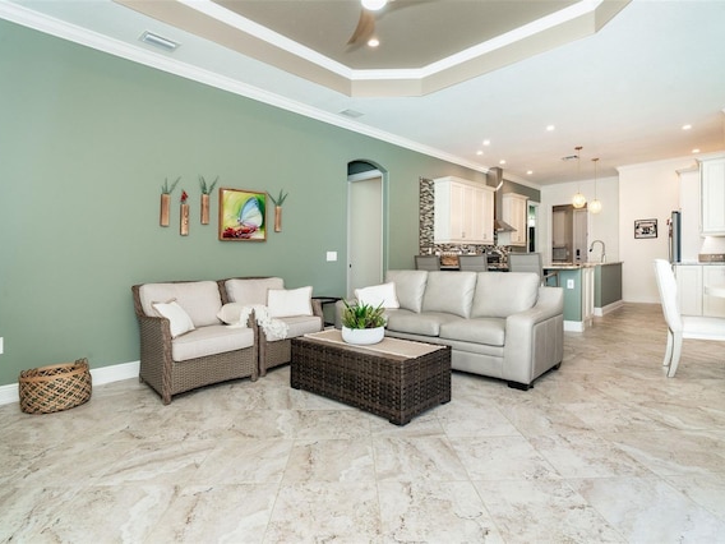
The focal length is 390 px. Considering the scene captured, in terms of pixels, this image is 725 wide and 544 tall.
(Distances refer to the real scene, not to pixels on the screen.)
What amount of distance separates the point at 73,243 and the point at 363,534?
3.10m

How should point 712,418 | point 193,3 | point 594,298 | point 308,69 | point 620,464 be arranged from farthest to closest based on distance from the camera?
point 594,298
point 308,69
point 193,3
point 712,418
point 620,464

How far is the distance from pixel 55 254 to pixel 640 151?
8529mm

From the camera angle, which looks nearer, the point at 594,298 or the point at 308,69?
the point at 308,69

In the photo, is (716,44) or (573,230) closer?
(716,44)

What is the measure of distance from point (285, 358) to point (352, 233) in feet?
11.9

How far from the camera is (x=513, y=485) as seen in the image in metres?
1.81

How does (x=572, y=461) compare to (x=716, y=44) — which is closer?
(x=572, y=461)

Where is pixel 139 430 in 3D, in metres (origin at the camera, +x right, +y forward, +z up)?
(-1.37, 2.39, -0.98)

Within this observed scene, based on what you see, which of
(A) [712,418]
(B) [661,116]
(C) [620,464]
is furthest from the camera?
(B) [661,116]

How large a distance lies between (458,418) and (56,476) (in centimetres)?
223

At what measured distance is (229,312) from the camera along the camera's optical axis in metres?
3.51

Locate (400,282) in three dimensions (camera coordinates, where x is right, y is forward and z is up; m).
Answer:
(0.42, 4.43, -0.12)

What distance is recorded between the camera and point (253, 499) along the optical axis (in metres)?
1.69

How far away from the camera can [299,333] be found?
12.2 feet

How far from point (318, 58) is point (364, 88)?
66cm

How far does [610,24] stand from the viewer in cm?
313

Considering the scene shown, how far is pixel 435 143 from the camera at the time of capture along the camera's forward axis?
6469mm

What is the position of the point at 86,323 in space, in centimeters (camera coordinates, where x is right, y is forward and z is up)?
(-227, 319, -42)

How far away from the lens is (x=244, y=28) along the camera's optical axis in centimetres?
349

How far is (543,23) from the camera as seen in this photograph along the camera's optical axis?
11.4ft

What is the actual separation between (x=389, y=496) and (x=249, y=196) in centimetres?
339

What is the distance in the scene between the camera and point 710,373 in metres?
3.51
